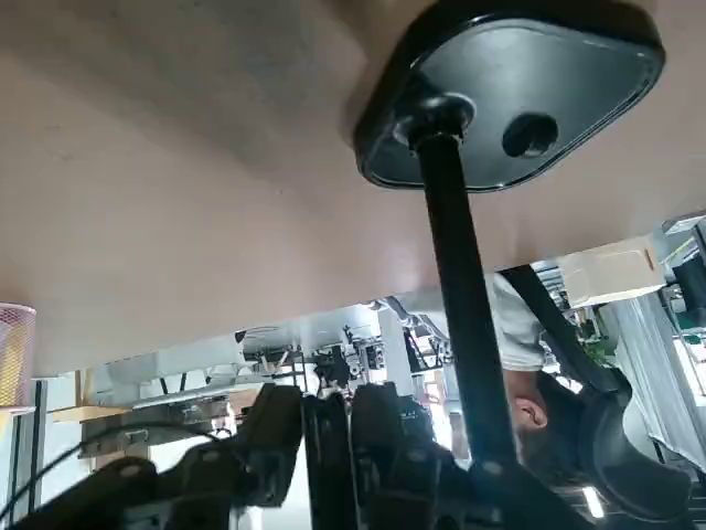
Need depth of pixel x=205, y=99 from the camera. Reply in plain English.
Pixel x=205, y=99 lies at roughly 0.184 meters from the camera.
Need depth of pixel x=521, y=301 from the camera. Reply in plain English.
Pixel x=521, y=301 lies at roughly 0.727 meters from the camera.
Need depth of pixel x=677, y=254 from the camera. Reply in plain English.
Pixel x=677, y=254 lies at roughly 4.299 meters from the camera.
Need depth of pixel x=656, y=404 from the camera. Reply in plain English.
Pixel x=656, y=404 lies at roughly 4.961 meters from the camera.
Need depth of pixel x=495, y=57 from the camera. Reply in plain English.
Pixel x=495, y=57 lies at roughly 0.165 meters from the camera.
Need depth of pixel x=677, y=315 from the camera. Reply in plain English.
Pixel x=677, y=315 lies at roughly 4.893 meters from the camera.
